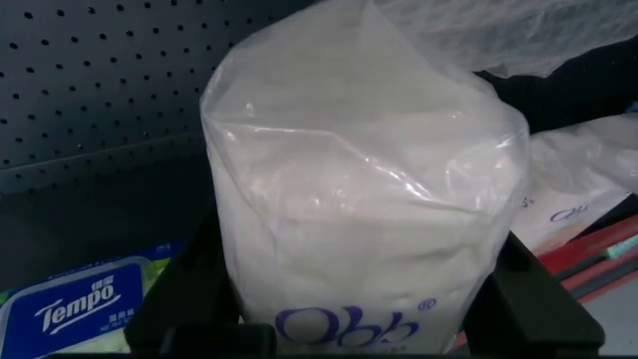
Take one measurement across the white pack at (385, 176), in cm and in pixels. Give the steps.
Real span ≈ 7.1 cm
Endpoints: (213, 176), (525, 176)
Span in the image = 525 - 213 = 312 px
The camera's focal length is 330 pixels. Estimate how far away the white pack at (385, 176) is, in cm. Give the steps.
Depth = focal length · real span / span in the image = 330 · 7.1 / 312 = 7.5 cm
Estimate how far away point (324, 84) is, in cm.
8.0
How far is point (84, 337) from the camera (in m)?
0.254
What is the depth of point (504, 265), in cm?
9.0
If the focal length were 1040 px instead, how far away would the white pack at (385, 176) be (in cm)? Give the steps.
Depth = focal length · real span / span in the image = 1040 · 7.1 / 312 = 23.7 cm
